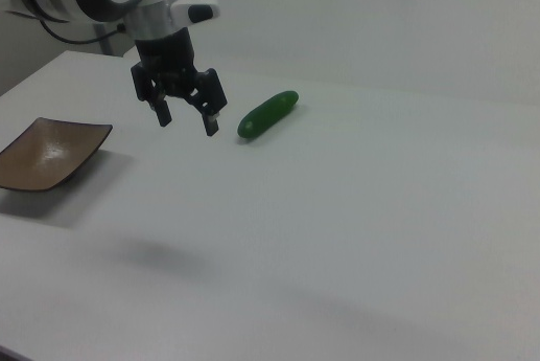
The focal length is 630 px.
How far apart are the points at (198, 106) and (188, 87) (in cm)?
3.1
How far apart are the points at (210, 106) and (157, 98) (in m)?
0.10
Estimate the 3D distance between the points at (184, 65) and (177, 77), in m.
0.03
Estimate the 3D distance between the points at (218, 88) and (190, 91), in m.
0.04
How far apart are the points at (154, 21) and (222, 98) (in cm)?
14.9
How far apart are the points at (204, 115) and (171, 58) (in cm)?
9.8
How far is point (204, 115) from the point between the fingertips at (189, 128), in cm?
6.4
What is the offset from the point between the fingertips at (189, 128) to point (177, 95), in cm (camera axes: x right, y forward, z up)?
-1.2, -4.4, 4.8
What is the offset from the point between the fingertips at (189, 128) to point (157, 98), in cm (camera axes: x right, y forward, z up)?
-4.4, -2.4, 4.4
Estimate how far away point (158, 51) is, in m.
0.84
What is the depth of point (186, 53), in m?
0.87
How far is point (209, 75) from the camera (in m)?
0.87
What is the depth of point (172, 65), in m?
0.86
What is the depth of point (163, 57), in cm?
85.0
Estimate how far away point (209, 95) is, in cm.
87.0
